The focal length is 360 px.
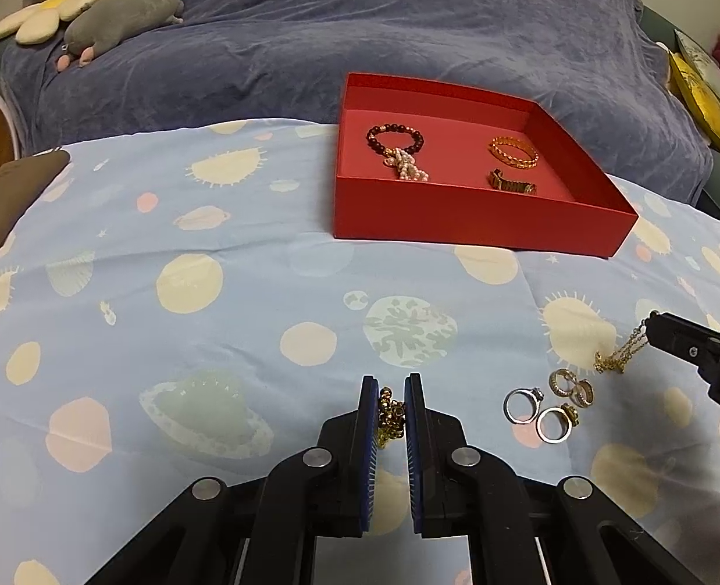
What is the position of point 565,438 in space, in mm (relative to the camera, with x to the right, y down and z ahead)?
(109, 79, 160)

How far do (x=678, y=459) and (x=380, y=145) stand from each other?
14.11 inches

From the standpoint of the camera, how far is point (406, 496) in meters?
0.141

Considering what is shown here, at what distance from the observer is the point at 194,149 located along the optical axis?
1.001 feet

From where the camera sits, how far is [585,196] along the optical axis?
0.291 meters

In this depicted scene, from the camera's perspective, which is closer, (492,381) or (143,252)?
(492,381)

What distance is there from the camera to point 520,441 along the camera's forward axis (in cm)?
16.0

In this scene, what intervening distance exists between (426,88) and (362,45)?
41.8cm

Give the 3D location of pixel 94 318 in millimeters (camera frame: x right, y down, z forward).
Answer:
(-168, 15, 181)

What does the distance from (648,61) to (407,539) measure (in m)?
1.679

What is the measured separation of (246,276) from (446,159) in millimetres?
228

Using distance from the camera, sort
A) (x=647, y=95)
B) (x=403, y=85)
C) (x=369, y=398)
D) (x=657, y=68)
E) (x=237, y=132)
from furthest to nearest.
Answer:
1. (x=657, y=68)
2. (x=647, y=95)
3. (x=403, y=85)
4. (x=237, y=132)
5. (x=369, y=398)

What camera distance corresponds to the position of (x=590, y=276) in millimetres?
242

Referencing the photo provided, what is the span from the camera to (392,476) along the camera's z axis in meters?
0.147

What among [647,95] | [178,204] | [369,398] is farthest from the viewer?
[647,95]

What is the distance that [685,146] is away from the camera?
2.320 feet

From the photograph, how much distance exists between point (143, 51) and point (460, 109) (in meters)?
0.798

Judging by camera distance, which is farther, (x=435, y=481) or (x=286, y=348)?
(x=286, y=348)

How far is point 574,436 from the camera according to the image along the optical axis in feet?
0.530

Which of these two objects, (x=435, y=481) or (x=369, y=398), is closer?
(x=435, y=481)

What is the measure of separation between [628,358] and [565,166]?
0.226 metres

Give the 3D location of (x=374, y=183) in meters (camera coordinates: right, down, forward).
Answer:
(0.008, -0.065, 0.209)

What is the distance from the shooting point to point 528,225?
0.234 metres
